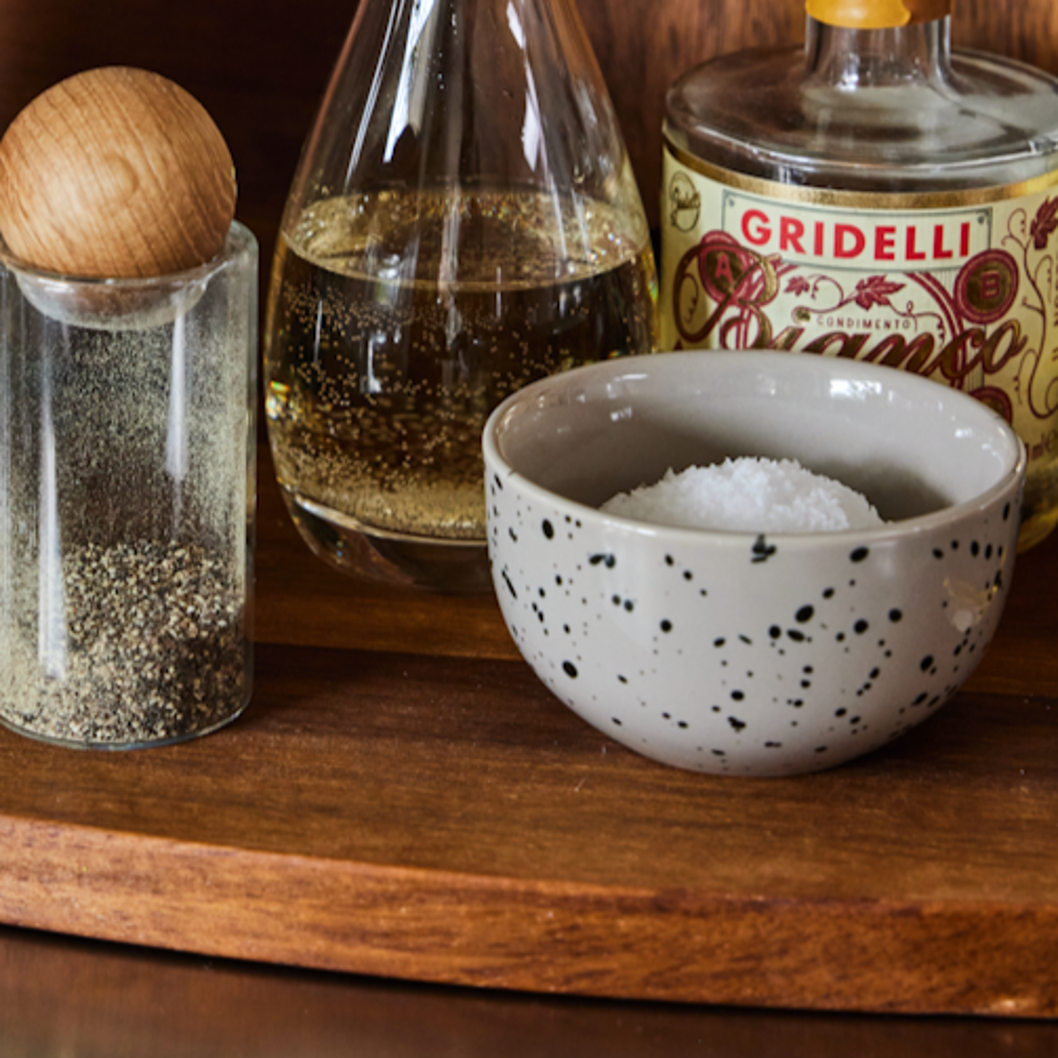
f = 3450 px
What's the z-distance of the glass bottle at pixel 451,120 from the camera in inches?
26.8 in
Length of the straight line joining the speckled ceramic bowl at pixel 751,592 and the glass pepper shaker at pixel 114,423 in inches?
4.7 in
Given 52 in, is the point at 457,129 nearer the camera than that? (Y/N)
Y
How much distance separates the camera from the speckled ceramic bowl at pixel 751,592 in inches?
23.1 in
